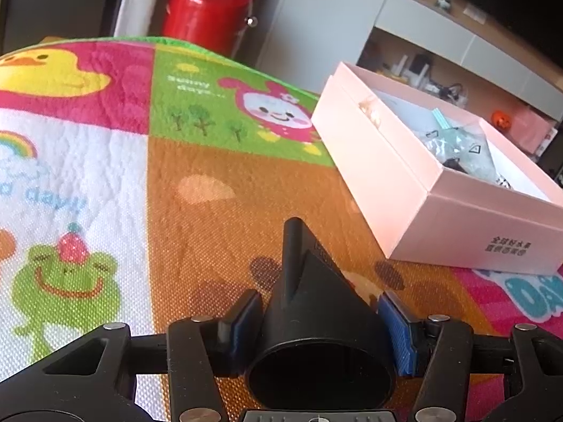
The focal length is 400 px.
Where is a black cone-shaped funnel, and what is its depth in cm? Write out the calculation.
Position in the image: (316, 311)
Endpoints: (266, 308), (391, 342)
Apparent span = sqrt((391 - 266)^2 + (342 - 308)^2) = 130 px
Actual span: about 4.0 cm
Depth = focal length * actual span / apparent span = 400 * 4.0 / 130 = 12.3 cm
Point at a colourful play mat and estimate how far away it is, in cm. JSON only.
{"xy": [48, 173], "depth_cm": 17.6}
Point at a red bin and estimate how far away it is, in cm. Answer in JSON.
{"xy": [209, 8], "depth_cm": 98.2}
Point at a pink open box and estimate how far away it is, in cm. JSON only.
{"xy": [444, 194], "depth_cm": 22.1}
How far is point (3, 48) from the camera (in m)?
0.849
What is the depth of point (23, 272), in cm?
12.6
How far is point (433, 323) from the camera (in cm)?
10.2
